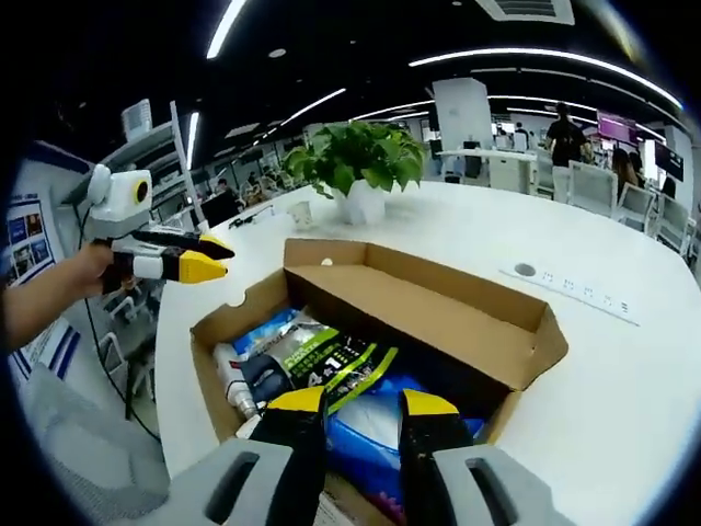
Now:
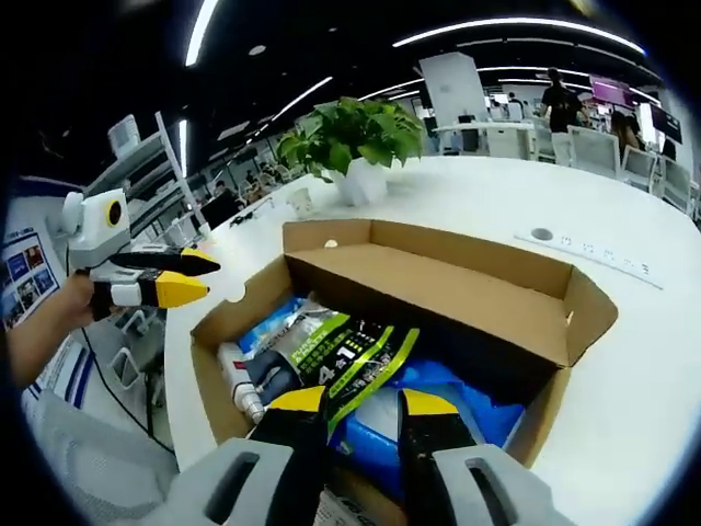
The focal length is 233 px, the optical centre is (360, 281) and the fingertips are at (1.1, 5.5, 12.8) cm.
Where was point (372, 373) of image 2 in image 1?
[355, 382]
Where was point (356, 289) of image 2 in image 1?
[346, 308]
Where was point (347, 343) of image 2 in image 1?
[335, 355]
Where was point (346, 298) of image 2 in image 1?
[337, 314]
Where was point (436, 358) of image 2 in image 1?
[411, 374]
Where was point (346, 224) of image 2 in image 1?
[343, 244]
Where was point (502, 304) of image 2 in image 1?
[473, 333]
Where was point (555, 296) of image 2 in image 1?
[528, 329]
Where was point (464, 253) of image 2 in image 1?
[449, 284]
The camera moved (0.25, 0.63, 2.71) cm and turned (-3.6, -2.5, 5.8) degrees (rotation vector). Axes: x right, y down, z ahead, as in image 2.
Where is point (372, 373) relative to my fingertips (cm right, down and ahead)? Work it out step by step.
In image 1: (355, 382)
Lens distortion: small
With the camera's turn undone = (355, 382) rotated by (3.6, 2.5, -5.8) degrees = (374, 365)
Parallax in y = 365 - 373 = -8 px, too small to triangulate
Estimated depth ≈ 14.1 cm
Right of the camera ≈ 0.8 cm
Down from the camera ≈ 5.9 cm
From the fingertips = (right, down, depth) - fingertips = (0.8, 5.9, 14.1) - (1.1, 5.5, 12.8) = (-0.3, 0.4, 1.3) cm
Would the fingertips close on that exact spot? maybe
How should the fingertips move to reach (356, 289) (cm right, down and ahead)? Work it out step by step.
In image 1: (346, 308)
Lens distortion: small
With the camera's turn undone = (346, 308) rotated by (3.6, 2.5, -5.8) degrees = (358, 294)
Parallax in y = 294 - 289 = 5 px, too small to triangulate
Estimated depth ≈ 18.4 cm
Right of the camera = (x - centre x) · depth / focal length = (356 - 360) · 18.4 / 233 = -0.3 cm
Down from the camera = (y - centre y) · depth / focal length = (289 - 281) · 18.4 / 233 = 0.6 cm
From the fingertips = (right, down, depth) - fingertips = (-0.3, 0.6, 18.4) - (1.1, 5.5, 12.8) = (-1.4, -4.9, 5.6) cm
Would the fingertips close on that exact spot? no
